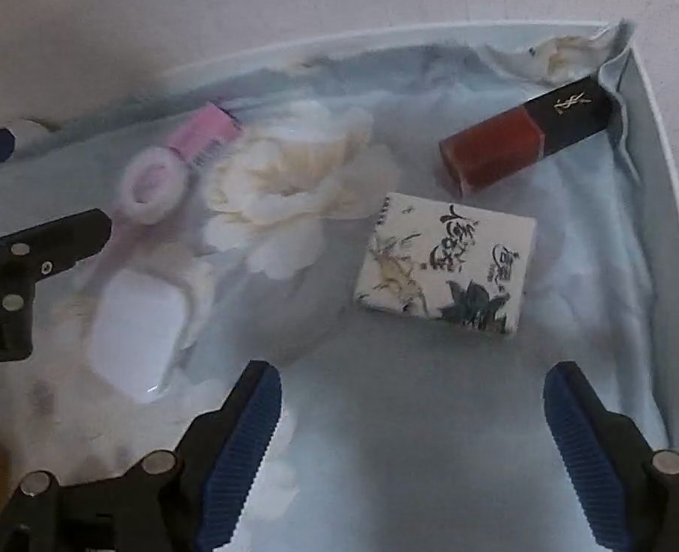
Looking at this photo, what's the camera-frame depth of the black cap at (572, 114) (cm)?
The depth is 17.7 centimetres.
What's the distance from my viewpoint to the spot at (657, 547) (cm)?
4.9 centimetres, roughly.
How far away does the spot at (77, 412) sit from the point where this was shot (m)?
About 0.242 metres from the camera.
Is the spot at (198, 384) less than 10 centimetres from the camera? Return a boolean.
False
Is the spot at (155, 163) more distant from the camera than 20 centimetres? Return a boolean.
True
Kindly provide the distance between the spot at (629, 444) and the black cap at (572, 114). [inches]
Straight line: 6.1 inches.
